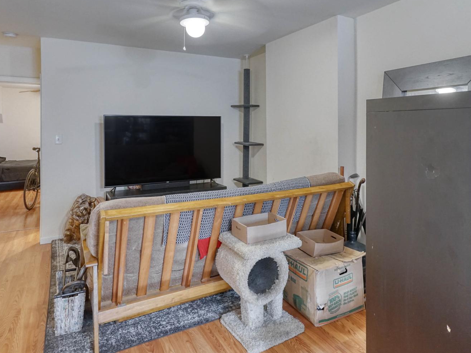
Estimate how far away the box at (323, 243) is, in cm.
261.8
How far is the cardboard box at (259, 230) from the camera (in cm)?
240.0
